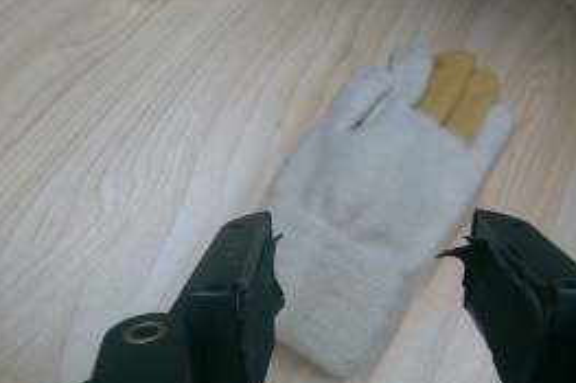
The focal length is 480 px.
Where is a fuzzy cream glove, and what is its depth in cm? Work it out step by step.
Position in the image: (375, 187)
Edges: (296, 149), (445, 242)
Span in the image = √((445 - 296)² + (242 - 149)²) = 176 px
Actual span ≈ 8.6 cm
Depth = focal length · actual span / span in the image = 480 · 8.6 / 176 = 23.5 cm
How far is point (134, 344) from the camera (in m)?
0.072
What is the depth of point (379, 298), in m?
0.214
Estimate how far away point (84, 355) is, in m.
0.188
